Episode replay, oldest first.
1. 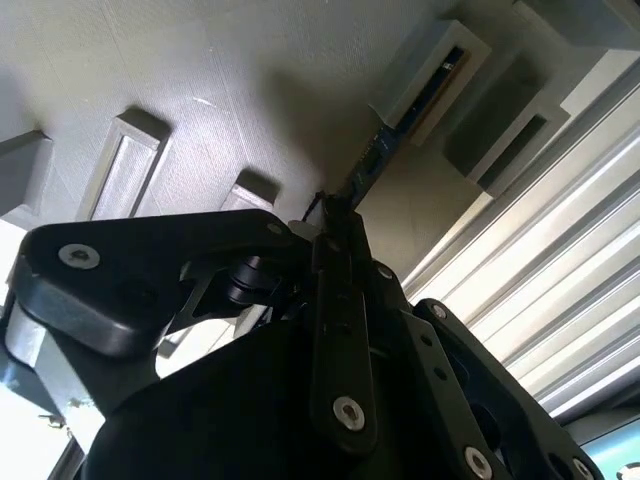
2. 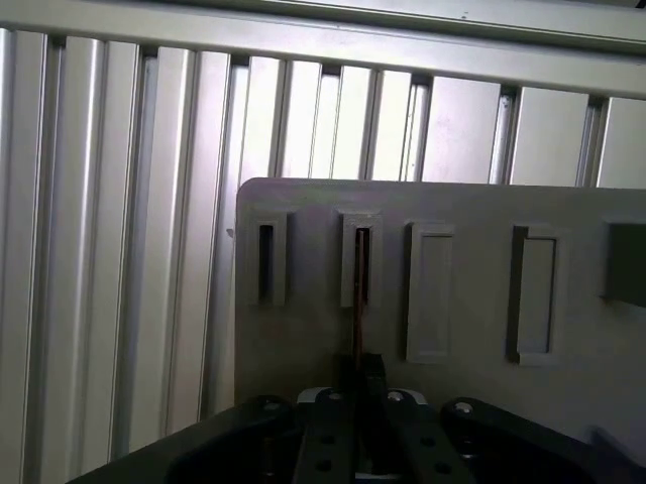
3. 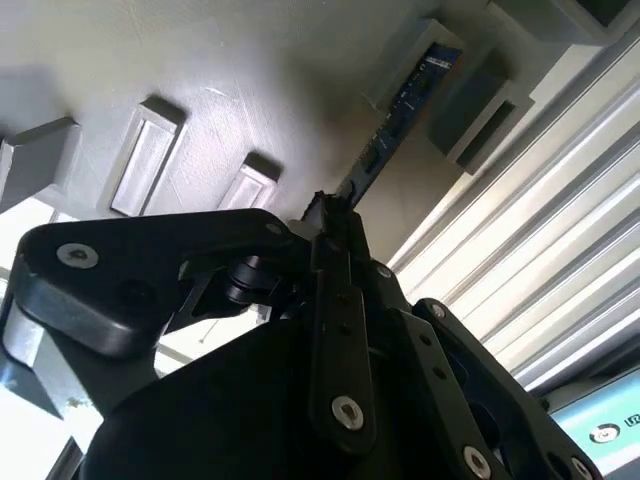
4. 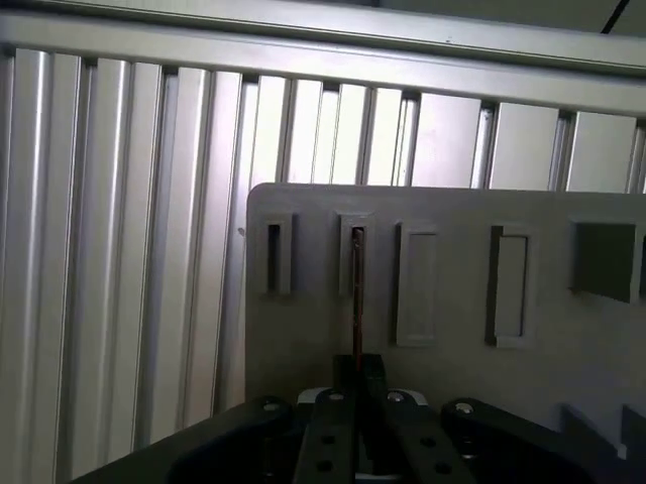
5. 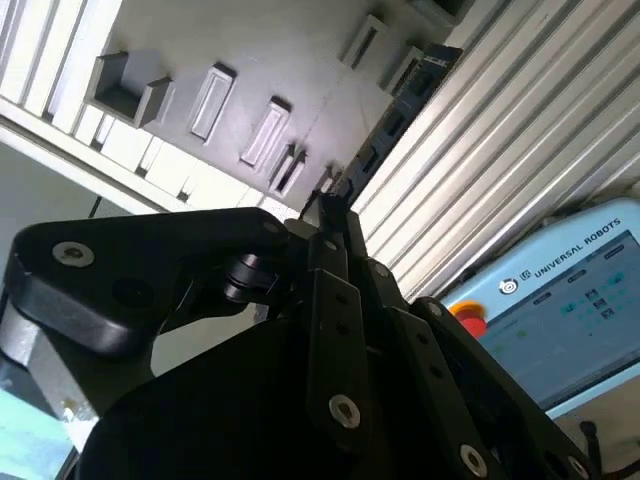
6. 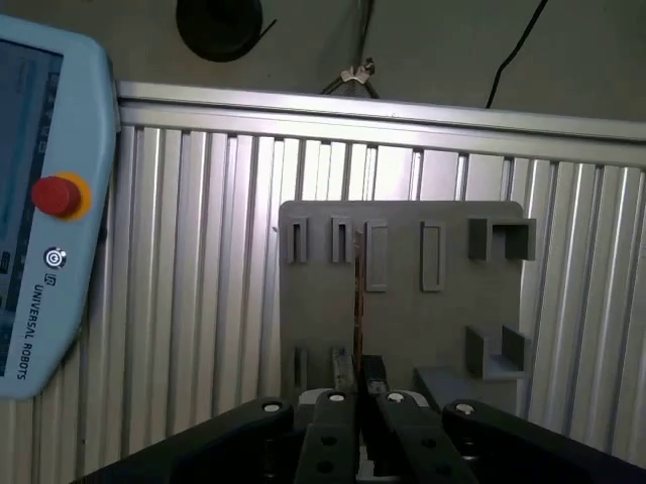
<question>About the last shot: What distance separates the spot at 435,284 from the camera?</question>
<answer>33.2 cm</answer>
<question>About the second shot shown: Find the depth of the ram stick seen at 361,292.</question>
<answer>16.3 cm</answer>
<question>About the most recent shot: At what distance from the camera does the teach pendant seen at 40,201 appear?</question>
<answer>28.8 cm</answer>
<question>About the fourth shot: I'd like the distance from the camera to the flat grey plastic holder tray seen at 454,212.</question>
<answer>19.2 cm</answer>
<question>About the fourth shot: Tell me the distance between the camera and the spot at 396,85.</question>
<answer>19.6 cm</answer>
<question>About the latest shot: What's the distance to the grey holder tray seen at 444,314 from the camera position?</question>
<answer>34.2 cm</answer>
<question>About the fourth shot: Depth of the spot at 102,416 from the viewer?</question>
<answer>20.6 cm</answer>
